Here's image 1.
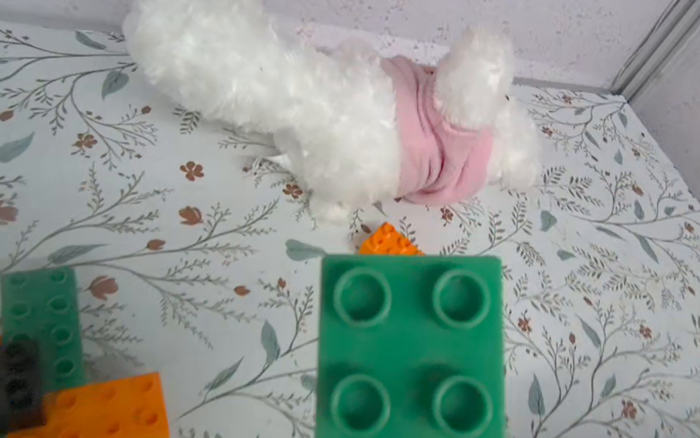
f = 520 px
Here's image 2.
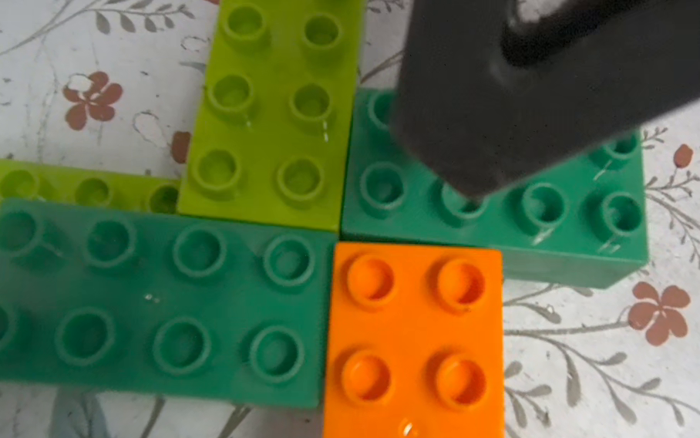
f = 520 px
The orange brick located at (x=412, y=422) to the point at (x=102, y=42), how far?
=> Around 13.5 cm.
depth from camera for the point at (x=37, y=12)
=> Around 16.6 cm.
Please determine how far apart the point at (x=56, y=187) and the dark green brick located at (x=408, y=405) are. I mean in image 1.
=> Around 35.1 cm.
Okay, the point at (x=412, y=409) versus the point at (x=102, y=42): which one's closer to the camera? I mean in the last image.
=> The point at (x=412, y=409).
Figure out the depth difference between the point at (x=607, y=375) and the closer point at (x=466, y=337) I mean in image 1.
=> Around 31.9 cm.
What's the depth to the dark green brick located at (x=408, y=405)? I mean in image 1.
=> Around 8.1 cm.
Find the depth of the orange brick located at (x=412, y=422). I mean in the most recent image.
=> Around 8.4 cm.
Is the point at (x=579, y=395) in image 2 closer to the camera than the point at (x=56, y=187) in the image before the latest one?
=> Yes.
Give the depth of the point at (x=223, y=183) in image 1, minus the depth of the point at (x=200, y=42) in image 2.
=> 24.7 cm.
